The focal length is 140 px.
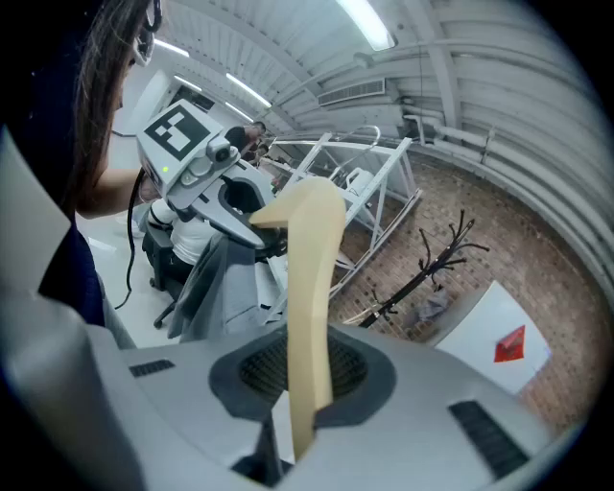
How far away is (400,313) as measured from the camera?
3.486 feet

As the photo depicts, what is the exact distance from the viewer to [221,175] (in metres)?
0.145

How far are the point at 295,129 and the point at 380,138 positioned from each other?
3085 millimetres

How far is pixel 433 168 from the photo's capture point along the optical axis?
3.709ft

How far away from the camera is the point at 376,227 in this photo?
43.86 inches

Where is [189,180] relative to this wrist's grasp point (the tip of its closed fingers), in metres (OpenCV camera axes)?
(-0.119, -0.122, 0.014)

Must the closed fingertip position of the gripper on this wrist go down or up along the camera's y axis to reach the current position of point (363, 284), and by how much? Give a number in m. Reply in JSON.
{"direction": "down", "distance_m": 0.333}

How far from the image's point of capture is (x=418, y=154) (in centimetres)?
126.4

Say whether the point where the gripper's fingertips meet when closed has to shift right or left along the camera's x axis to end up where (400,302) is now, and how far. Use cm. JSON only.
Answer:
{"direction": "right", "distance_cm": 80.8}

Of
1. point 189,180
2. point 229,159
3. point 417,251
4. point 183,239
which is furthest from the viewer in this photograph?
point 417,251

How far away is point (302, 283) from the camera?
0.092 meters

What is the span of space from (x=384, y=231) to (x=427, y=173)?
831 millimetres

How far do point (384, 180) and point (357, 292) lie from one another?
3.430 ft

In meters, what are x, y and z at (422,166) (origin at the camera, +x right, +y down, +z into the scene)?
(1.232, -0.858, 1.211)

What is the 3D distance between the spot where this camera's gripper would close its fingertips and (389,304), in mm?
851

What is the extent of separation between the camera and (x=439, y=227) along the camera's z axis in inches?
39.87

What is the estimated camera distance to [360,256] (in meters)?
1.466

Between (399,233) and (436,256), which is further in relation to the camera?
(399,233)

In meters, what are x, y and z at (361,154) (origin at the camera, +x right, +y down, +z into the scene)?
(0.452, -0.780, 1.086)

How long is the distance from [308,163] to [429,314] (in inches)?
65.55

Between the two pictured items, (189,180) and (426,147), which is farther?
(426,147)

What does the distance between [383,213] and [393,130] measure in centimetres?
103.1

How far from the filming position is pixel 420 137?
106.1 cm

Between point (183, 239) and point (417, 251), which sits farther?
point (417, 251)

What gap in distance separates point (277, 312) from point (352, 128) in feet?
8.601

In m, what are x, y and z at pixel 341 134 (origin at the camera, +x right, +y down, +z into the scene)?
(0.563, -1.928, 2.126)

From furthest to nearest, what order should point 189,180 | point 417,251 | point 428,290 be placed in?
point 417,251, point 428,290, point 189,180
